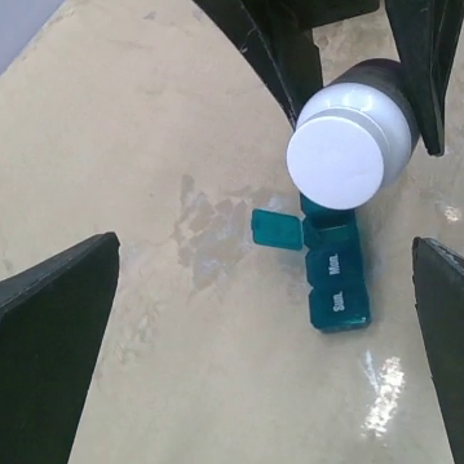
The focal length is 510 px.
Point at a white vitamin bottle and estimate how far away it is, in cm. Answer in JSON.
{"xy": [353, 141], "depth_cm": 18.7}
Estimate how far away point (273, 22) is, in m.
0.23
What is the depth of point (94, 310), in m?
0.13
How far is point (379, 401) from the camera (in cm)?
31.6
